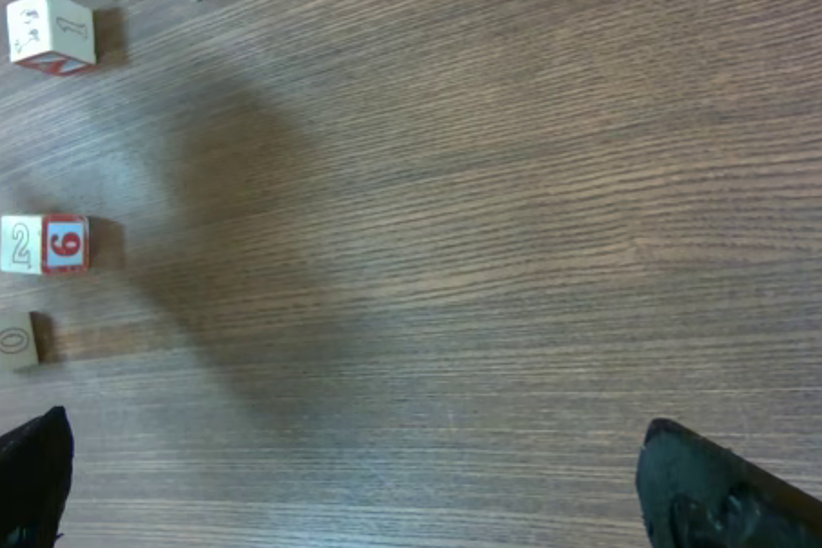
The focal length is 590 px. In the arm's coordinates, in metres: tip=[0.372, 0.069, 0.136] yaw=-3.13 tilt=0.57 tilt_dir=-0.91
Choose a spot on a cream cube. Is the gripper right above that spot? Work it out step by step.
Cream cube: at (48, 20)
Spot straight below the gripper: (492, 326)
Error right in the picture ~ -0.209 m
Error up in the picture ~ 0.140 m
Picture right, in the arm's axes = (cos(yaw), sin(yaw)) = (cos(-3.13), sin(-3.13)) = (-1.000, -0.012)
Picture up, in the arm's axes = (-sin(yaw), cos(yaw)) = (0.012, -1.000)
Move = error right * picture right + error up * picture up = -0.209 * (-1.000, -0.012) + 0.140 * (0.012, -1.000) = (0.211, -0.137) m
Goal = tip + move = (0.372, 0.069) + (0.211, -0.137) = (0.583, -0.068) m
Length of the move = sqrt(0.211**2 + (-0.137)**2) = 0.252 m
Lined up (within 0.02 m)? 0.252 >= 0.02, so no
